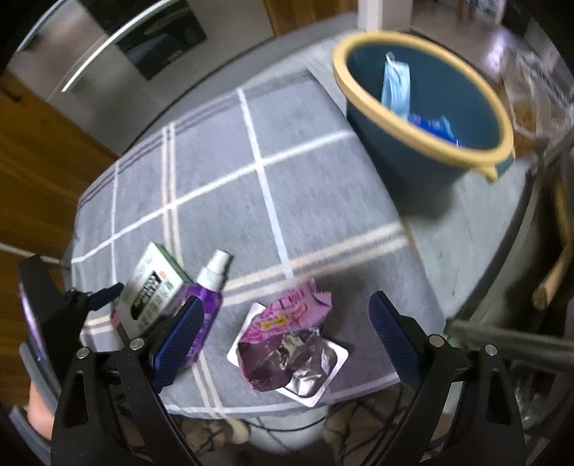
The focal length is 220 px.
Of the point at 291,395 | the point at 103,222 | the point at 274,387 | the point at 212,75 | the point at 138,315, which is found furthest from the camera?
the point at 212,75

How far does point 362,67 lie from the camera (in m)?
0.244

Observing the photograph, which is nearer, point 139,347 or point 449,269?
point 139,347

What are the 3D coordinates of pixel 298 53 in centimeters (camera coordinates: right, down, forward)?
(4.1, -64.7, 57.8)

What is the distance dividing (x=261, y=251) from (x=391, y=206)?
13.0 cm

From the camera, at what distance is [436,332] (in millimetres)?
156

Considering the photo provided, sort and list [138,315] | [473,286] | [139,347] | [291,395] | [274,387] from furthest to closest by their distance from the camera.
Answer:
1. [473,286]
2. [138,315]
3. [291,395]
4. [274,387]
5. [139,347]

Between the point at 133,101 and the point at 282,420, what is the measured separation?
854mm

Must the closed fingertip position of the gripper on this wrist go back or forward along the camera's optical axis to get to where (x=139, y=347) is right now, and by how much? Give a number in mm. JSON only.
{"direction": "back", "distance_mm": 66}

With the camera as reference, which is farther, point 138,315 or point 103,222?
point 103,222

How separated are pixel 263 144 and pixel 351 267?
0.160 m

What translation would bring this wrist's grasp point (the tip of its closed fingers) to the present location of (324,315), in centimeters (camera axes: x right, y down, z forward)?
(2.2, 1.3, 0.3)

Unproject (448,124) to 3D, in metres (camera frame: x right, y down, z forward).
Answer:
(0.290, -0.204, 0.280)

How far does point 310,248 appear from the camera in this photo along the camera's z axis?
19.6 cm

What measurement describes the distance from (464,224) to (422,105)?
0.876 ft

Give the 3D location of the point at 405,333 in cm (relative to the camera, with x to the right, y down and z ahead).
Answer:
(4.7, 3.8, 7.3)

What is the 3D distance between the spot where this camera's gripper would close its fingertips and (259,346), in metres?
0.042

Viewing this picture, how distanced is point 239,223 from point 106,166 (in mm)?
556

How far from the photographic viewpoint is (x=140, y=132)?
1.543 ft

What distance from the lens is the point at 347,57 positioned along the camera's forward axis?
0.653 feet

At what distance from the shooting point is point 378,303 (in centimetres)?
9.9

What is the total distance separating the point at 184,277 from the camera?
0.207 metres

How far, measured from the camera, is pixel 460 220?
375 millimetres

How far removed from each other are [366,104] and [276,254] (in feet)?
0.542

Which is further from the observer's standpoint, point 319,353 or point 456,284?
point 456,284

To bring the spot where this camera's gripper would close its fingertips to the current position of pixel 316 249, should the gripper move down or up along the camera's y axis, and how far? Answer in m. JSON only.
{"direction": "up", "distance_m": 0.026}

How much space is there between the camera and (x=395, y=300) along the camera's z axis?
0.170 metres
